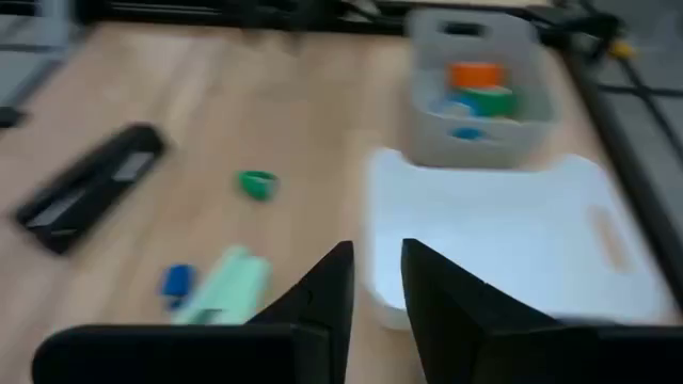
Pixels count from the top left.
Would the white bin at pixel 504,44 sit on the right once the photo is rotated through 180 degrees?
Answer: No
Is the pixel column number of the white bin at pixel 504,44 higher than that of the image's centre column?
Answer: Yes
Want the black stapler closer to the image centre? Push it from which side, left or right?
Answer: Left
With pixel columns counted from the left edge, is the centre column minus the black stapler's column negative or positive?
Answer: Positive
